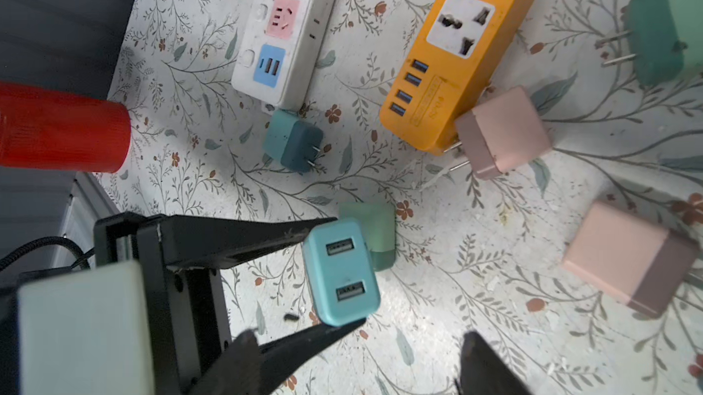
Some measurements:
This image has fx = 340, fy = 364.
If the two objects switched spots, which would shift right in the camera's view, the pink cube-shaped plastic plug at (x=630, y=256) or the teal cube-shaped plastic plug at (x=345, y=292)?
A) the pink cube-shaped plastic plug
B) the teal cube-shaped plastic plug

B

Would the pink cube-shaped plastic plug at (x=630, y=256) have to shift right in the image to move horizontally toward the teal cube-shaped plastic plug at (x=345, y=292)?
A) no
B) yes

A

